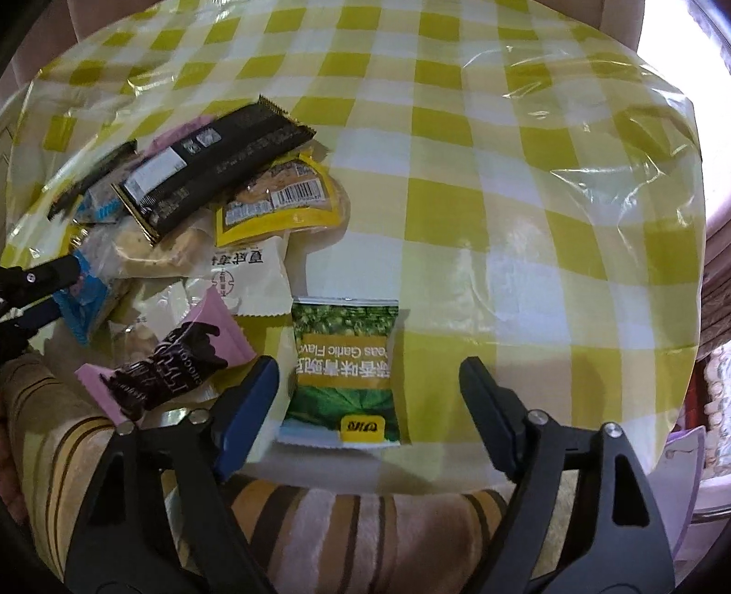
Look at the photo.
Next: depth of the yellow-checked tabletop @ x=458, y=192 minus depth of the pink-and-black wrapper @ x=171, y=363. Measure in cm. ~8.7 centimetres.
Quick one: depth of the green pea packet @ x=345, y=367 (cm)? ~12.4 centimetres.
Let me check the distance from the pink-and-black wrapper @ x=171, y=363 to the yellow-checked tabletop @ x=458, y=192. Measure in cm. ~19.9 centimetres.
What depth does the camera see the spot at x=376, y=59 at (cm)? ~25.2 centimetres.
